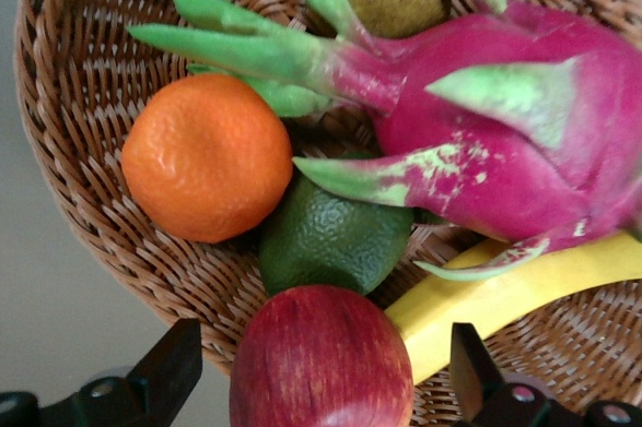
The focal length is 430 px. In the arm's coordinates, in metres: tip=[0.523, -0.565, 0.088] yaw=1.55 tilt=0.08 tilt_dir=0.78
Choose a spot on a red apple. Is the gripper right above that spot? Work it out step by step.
Red apple: at (323, 368)
Spot straight below the gripper: (326, 347)
Error right in the image ≈ -0.001 m
Error up in the image ≈ 0.004 m
Image right, in the arm's axes = (cos(yaw), sin(yaw)) = (cos(1.55), sin(1.55)) = (0.021, 1.000)
Image up, in the arm's axes = (-sin(yaw), cos(yaw)) = (-1.000, 0.021)
Move = error right * image right + error up * image up = -0.001 * (0.021, 1.000) + 0.004 * (-1.000, 0.021) = (-0.004, -0.001) m
New position = tip + move = (0.523, -0.565) + (-0.004, -0.001) = (0.519, -0.566) m
Distance to move = sqrt((-0.004)^2 + (-0.001)^2) = 0.004 m
Lined up (within 0.02 m)? 0.004 < 0.02, so yes
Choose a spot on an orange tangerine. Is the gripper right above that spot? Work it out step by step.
Orange tangerine: at (208, 155)
Spot straight below the gripper: (326, 347)
Error right in the image ≈ -0.041 m
Error up in the image ≈ 0.075 m
Image right, in the arm's axes = (cos(yaw), sin(yaw)) = (cos(1.55), sin(1.55)) = (0.021, 1.000)
Image up, in the arm's axes = (-sin(yaw), cos(yaw)) = (-1.000, 0.021)
Move = error right * image right + error up * image up = -0.041 * (0.021, 1.000) + 0.075 * (-1.000, 0.021) = (-0.076, -0.039) m
New position = tip + move = (0.523, -0.565) + (-0.076, -0.039) = (0.447, -0.604) m
Distance to move = sqrt((-0.076)^2 + (-0.039)^2) = 0.085 m
Lined up (within 0.02 m)? 0.085 >= 0.02, so no
